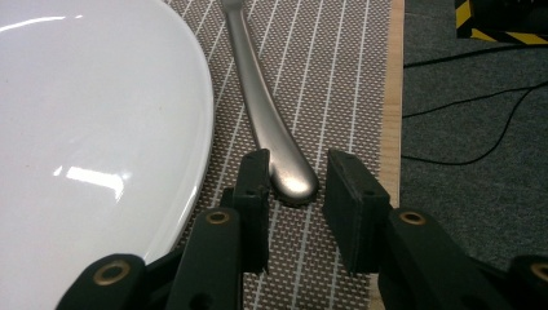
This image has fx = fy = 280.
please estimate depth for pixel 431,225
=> 6.5 centimeters
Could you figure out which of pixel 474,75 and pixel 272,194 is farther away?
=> Pixel 474,75
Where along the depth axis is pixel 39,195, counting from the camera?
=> 11.6 centimeters
